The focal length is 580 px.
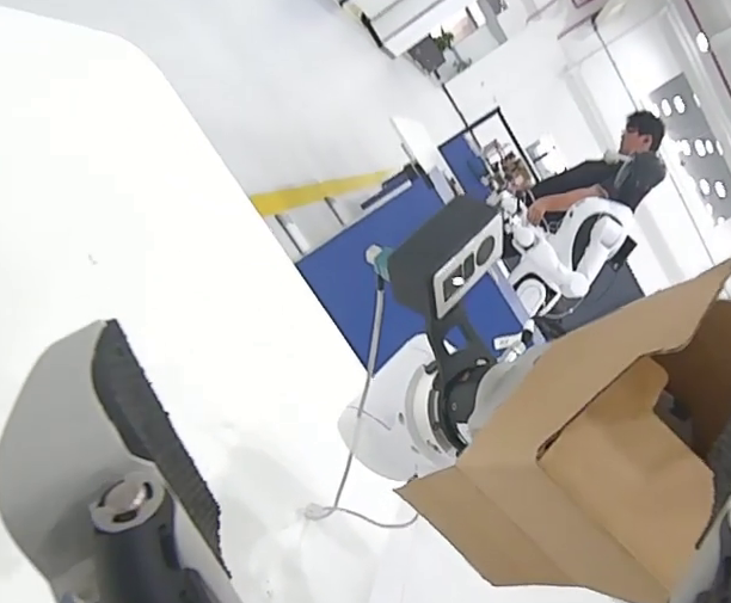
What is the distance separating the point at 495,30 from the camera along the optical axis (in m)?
6.79

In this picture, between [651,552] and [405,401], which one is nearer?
[651,552]

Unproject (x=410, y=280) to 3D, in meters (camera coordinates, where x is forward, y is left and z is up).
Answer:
(0.284, -0.022, 0.010)

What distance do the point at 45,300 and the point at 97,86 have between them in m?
0.28

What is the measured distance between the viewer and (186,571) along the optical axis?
78 mm

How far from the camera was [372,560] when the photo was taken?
0.53 meters

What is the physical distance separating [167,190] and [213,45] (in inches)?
108.87

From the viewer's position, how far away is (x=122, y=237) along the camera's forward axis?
497mm

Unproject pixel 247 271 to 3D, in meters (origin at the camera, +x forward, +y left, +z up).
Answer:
(0.634, 0.123, 0.031)

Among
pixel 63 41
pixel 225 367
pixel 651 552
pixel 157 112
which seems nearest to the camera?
pixel 651 552

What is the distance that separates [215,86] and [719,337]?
2901mm

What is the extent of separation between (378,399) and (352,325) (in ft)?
3.03

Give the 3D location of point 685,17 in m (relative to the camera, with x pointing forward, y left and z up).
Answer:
(6.376, -3.729, 3.373)

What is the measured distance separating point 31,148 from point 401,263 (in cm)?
33.4

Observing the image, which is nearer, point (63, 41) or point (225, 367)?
point (225, 367)

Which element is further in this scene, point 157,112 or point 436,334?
point 157,112

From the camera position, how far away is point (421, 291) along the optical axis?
28.3 cm

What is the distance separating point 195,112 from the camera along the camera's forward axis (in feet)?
8.14

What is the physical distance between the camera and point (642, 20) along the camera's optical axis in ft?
21.35

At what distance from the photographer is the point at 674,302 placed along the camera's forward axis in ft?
0.58

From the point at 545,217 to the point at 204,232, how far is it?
7.953ft

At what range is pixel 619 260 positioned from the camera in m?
2.58

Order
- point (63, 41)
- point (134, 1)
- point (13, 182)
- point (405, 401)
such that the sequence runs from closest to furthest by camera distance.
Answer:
point (405, 401), point (13, 182), point (63, 41), point (134, 1)
